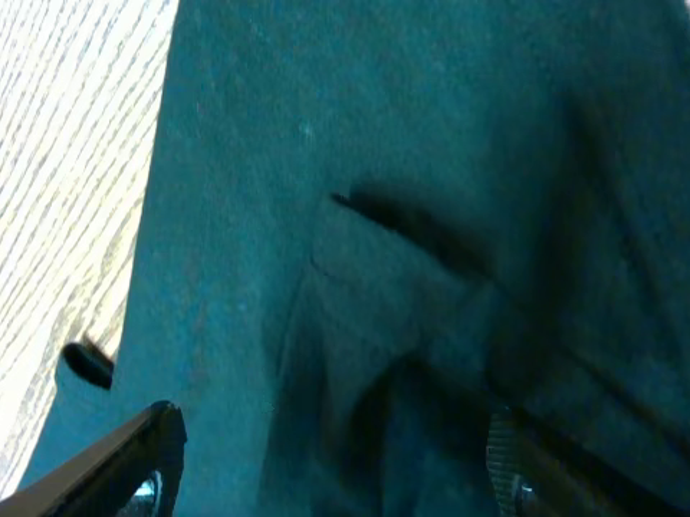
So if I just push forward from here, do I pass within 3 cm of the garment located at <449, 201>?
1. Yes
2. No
2.
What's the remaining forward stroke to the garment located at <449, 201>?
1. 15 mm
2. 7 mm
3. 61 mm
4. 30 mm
4.
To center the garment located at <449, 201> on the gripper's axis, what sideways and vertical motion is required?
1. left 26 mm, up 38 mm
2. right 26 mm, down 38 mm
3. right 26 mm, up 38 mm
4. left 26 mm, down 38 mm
3.
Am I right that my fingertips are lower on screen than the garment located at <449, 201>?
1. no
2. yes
2.
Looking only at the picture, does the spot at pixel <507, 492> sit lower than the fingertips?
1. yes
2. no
1.
